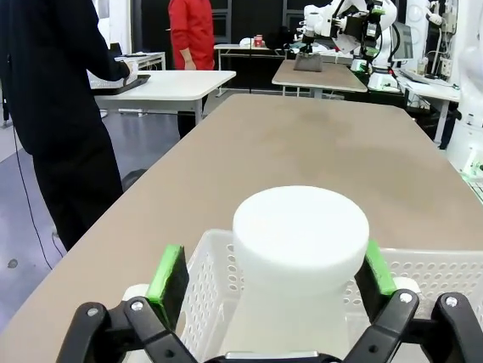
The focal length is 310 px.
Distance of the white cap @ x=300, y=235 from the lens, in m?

Around 0.102 m

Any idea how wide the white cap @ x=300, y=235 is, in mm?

Around 46 mm

